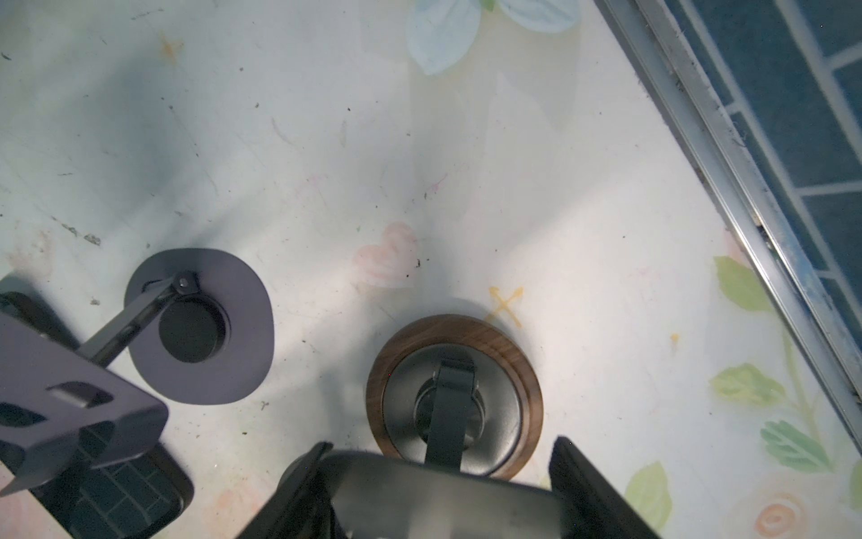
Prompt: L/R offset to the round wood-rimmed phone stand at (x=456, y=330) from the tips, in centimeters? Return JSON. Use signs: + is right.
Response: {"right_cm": 1.1}

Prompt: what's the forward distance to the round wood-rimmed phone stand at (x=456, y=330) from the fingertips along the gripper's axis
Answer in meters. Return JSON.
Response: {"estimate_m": 0.065}

